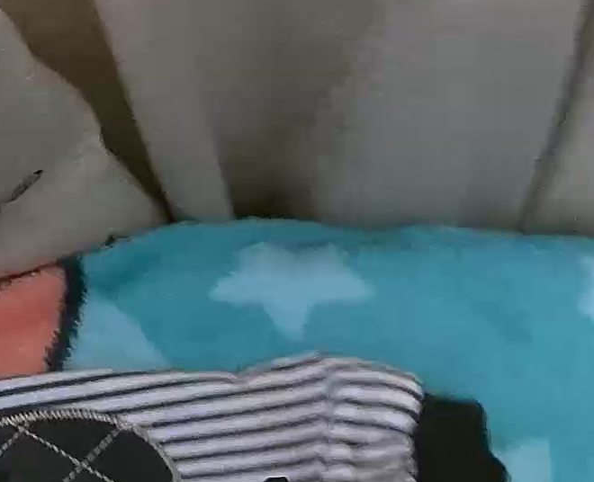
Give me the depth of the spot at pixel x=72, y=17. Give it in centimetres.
13.5
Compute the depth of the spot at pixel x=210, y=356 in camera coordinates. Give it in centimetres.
16.2
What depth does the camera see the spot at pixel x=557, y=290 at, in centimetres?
17.6
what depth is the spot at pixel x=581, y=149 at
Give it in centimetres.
20.6
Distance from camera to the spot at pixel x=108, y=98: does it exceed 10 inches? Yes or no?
No
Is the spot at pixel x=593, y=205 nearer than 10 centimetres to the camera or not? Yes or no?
No
